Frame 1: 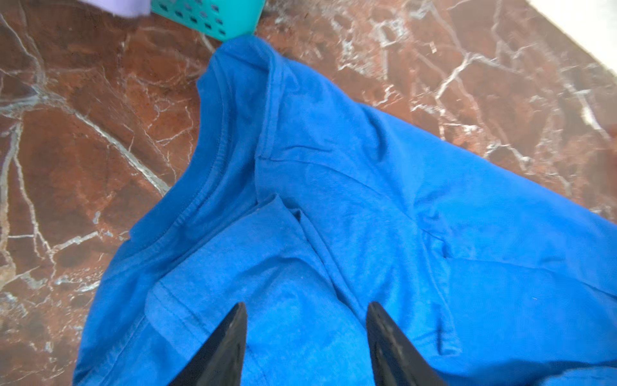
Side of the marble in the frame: right.
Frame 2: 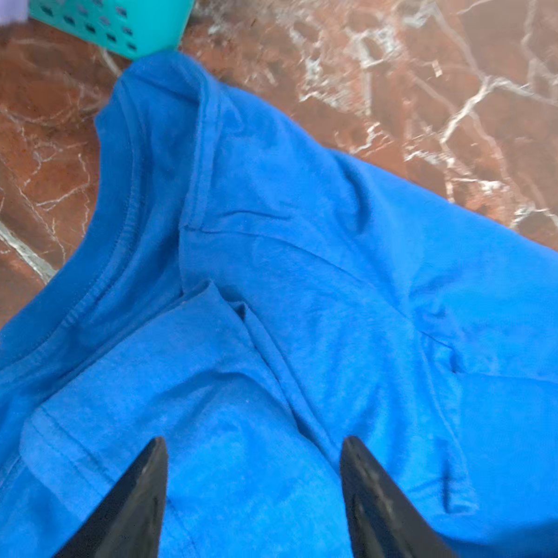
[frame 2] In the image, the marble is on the right.
